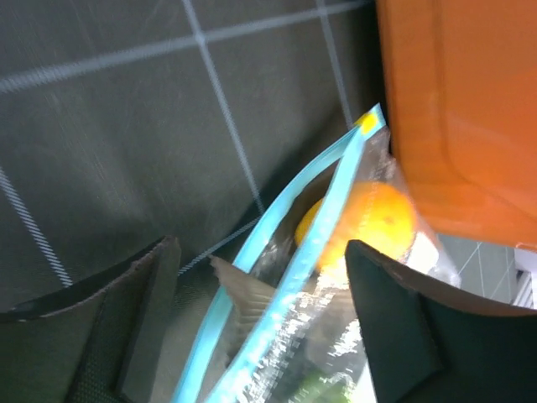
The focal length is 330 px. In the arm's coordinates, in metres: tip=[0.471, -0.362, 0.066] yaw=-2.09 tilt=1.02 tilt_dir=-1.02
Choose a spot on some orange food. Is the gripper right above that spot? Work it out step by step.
Orange food: at (379, 217)
Spot straight below the gripper: (211, 233)
Offset right in the picture ~ 0.076 m
Offset up in the picture ~ 0.009 m
Picture right, in the arm's axes = (cos(yaw), sin(yaw)) = (cos(-2.09), sin(-2.09)) = (-0.496, -0.868)
Picture up, in the arm's axes = (-sin(yaw), cos(yaw)) = (0.868, -0.496)
Move = offset right * picture right + offset up * picture up = 0.076 * (-0.496, -0.868) + 0.009 * (0.868, -0.496) = (-0.030, -0.070) m
Goal = tip + move = (0.471, -0.362) + (-0.030, -0.070) = (0.441, -0.432) m
Length of the move = sqrt((-0.030)**2 + (-0.070)**2) = 0.076 m
Lined up (within 0.02 m)? 0.076 >= 0.02, so no
